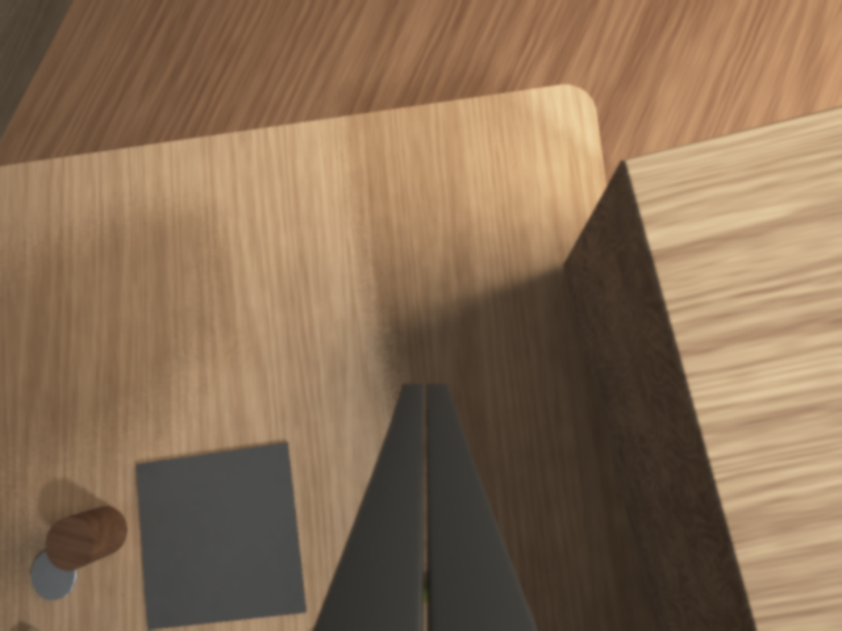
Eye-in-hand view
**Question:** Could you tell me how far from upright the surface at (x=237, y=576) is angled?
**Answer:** 90 degrees

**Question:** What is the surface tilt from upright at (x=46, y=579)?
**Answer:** 90 degrees

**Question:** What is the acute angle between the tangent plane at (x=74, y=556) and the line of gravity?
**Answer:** 90 degrees

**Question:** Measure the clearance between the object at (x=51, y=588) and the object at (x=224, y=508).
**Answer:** 3.5 cm

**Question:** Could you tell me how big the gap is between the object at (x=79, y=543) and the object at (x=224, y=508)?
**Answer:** 0.8 cm

